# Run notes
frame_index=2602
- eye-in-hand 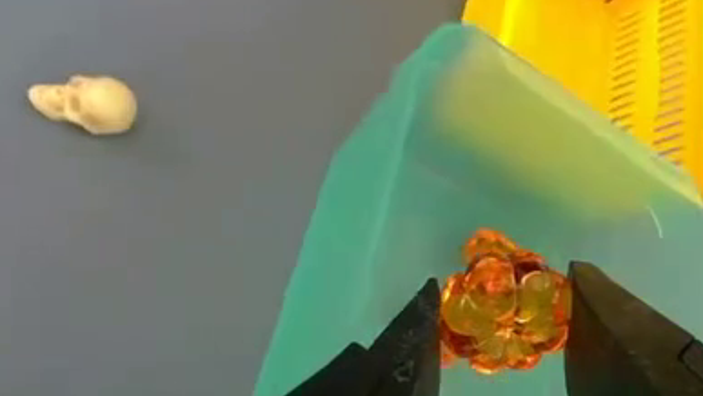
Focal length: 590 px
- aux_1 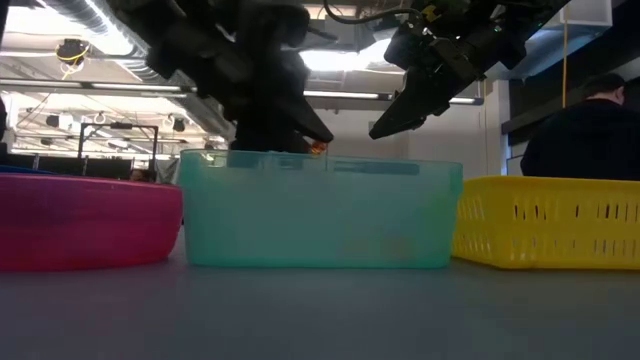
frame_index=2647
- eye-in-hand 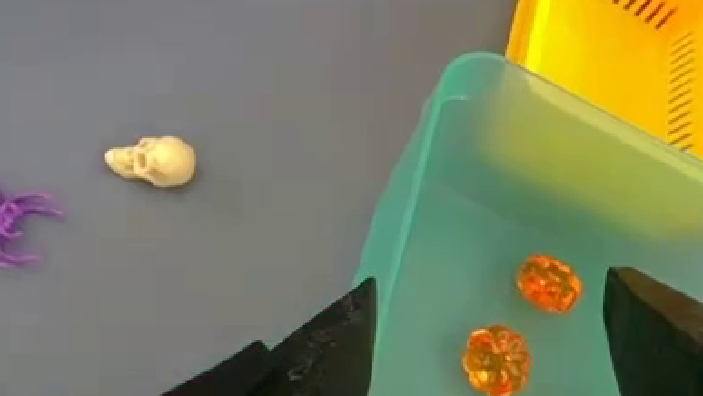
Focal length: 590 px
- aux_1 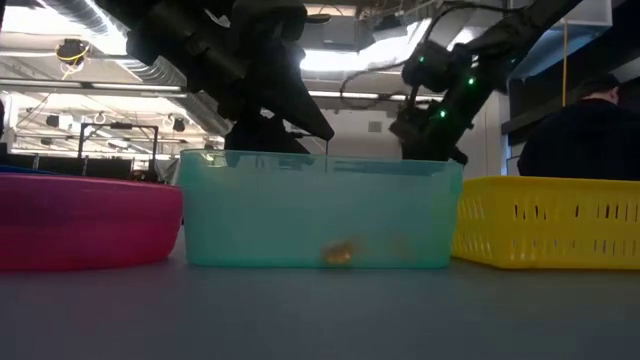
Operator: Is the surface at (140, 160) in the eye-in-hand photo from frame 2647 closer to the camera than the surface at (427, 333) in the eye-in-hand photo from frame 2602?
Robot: no
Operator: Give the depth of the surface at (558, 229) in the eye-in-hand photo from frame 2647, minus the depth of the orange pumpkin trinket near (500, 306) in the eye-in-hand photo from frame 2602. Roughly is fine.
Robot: 13 cm
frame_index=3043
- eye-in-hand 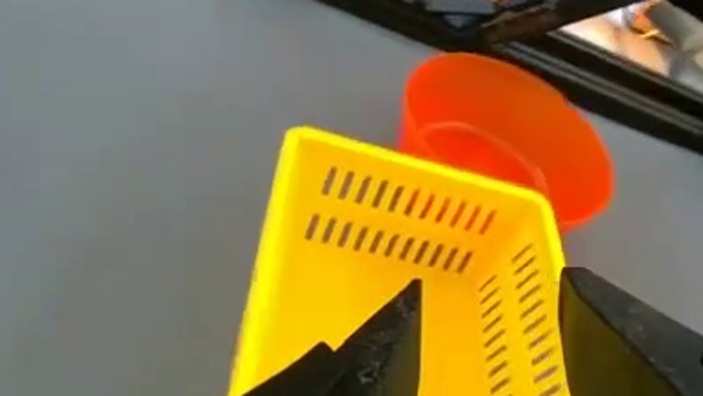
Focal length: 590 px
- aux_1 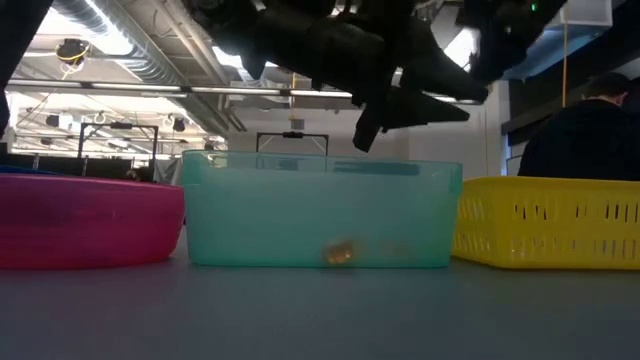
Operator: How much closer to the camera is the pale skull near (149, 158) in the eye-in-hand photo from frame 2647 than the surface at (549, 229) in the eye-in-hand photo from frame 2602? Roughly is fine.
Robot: 5 cm
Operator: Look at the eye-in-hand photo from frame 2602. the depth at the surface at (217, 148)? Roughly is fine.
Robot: 19 cm
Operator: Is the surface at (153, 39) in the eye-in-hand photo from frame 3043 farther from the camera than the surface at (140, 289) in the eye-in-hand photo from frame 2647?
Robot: yes
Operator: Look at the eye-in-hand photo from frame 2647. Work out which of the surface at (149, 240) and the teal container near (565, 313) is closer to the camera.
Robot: the surface at (149, 240)
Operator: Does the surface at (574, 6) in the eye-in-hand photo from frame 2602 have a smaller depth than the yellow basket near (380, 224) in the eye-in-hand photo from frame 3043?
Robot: no
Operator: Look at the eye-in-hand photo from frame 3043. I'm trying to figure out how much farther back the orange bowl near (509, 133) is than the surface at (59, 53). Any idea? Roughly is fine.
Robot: 5 cm
